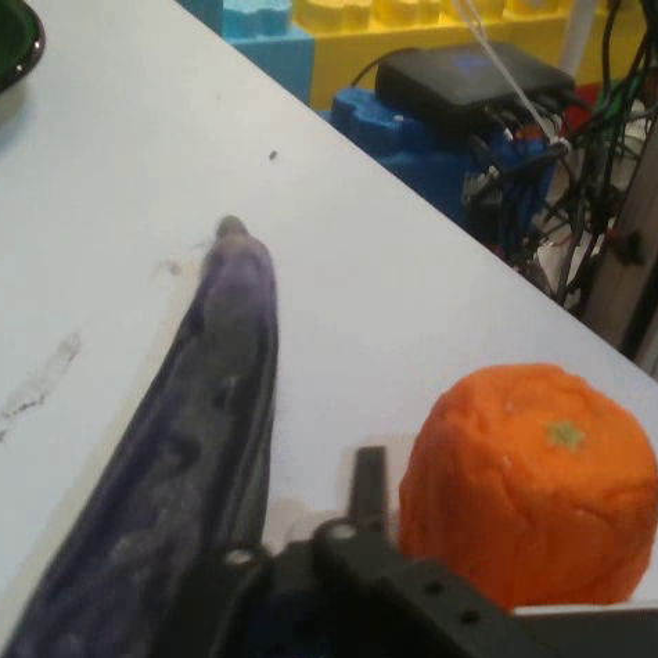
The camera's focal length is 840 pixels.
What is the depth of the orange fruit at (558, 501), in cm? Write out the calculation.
True size ≈ 5.2 cm
Endpoints: (422, 427), (650, 552)
Apparent size = √((650 − 422)² + (552 − 427)²) = 260 px
Depth = focal length × true size ÷ apparent size = 840 × 5.2 ÷ 260 = 16.8 cm
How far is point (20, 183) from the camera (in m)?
0.34
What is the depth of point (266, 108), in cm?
43.3
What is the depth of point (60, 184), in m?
0.34
